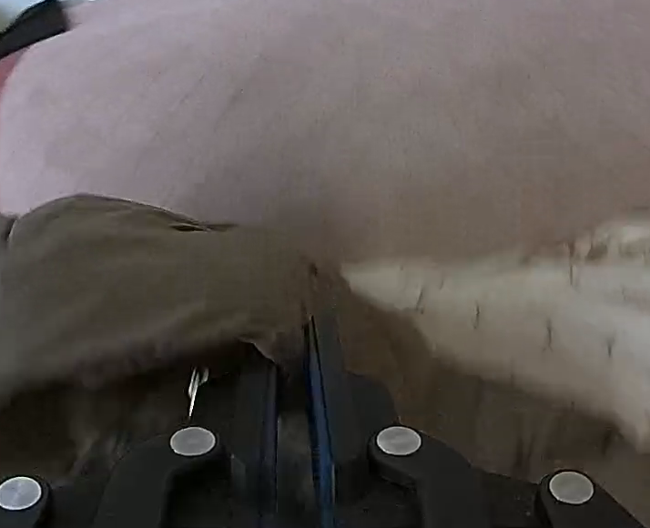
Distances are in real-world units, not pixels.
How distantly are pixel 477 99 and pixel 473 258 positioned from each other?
0.126 meters

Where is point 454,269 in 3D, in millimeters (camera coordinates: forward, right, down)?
(443, 104, 6)

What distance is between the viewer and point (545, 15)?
15.38 inches

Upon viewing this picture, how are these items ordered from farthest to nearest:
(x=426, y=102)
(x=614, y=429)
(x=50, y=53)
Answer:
(x=50, y=53)
(x=426, y=102)
(x=614, y=429)

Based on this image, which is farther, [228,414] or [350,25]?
[350,25]

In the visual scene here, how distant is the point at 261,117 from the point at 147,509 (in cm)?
36.4

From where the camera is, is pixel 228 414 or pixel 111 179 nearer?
pixel 228 414

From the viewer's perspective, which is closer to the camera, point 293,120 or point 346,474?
point 346,474

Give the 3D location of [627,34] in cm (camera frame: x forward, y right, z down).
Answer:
(38.2, 25.3, -17.7)

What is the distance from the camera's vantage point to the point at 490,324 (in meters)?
0.408

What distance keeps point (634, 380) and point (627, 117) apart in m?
0.203

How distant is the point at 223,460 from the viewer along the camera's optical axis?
8.0cm

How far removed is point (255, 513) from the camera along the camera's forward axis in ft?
0.238

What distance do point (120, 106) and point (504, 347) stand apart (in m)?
0.349

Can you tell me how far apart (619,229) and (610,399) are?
0.516ft

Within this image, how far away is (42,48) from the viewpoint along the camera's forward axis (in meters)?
0.479

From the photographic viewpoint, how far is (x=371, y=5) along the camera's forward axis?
1.352ft

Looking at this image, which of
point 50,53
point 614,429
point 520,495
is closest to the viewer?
point 520,495

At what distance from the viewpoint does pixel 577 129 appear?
393 mm

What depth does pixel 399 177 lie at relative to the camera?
1.341 feet

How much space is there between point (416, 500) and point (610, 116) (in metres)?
0.409

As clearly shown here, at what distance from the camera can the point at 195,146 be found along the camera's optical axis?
1.332ft

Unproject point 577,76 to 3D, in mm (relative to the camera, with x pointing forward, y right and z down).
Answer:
(385, 199, -139)
